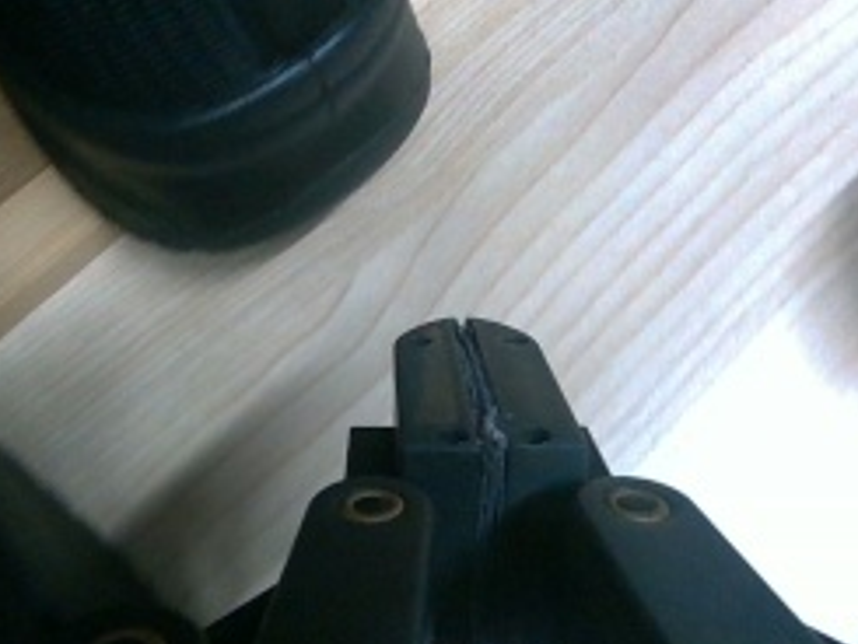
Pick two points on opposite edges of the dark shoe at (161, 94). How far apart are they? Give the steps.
True size ≈ 8.5 cm
Opposite edges: (12, 94), (425, 94)
Apparent size = 425 − 12 = 413 px
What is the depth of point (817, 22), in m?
0.20
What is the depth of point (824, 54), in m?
0.20
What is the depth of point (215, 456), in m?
0.17
